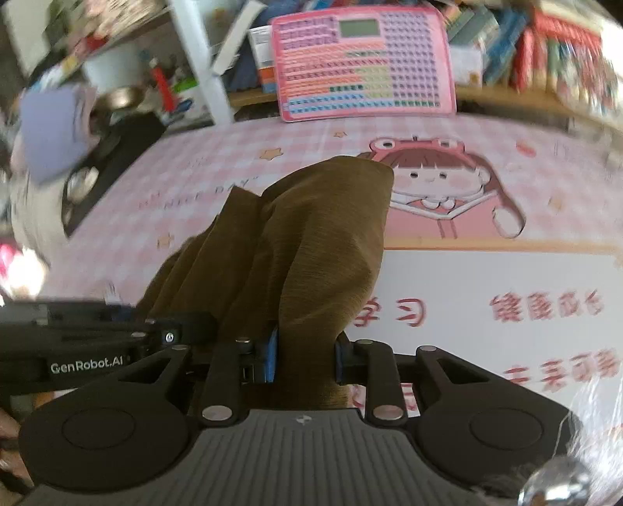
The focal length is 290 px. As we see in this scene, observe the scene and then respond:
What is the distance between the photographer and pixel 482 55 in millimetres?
373

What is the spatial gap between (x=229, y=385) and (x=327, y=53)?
52.6 cm

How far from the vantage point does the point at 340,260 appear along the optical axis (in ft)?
0.40

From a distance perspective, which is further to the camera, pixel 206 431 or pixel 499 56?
pixel 499 56

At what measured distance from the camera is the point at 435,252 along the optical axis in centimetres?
24.7

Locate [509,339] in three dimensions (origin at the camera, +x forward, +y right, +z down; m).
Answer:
(0.178, 0.163, 0.064)

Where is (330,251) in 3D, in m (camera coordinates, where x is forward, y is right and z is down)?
(0.123, 0.012, -0.003)

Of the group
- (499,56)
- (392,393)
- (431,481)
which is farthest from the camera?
(499,56)

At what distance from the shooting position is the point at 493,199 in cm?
27.4

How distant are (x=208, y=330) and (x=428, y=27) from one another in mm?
563

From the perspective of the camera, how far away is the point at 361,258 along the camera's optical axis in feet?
0.41

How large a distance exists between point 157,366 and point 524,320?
25.2 cm

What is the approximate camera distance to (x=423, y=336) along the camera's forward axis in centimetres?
19.9

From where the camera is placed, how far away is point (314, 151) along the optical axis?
399 millimetres

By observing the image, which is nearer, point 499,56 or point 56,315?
point 56,315

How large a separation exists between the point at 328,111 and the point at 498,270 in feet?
1.26

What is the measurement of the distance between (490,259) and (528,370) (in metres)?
0.11

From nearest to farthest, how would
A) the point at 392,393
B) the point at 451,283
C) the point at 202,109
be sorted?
the point at 392,393
the point at 451,283
the point at 202,109

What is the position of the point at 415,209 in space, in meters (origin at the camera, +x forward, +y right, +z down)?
(0.286, 0.120, -0.051)

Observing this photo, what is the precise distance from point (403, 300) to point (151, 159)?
55.9 centimetres

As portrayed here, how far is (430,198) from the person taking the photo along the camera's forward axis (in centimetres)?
29.3

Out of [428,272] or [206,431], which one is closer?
[206,431]

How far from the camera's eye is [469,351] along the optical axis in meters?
0.18
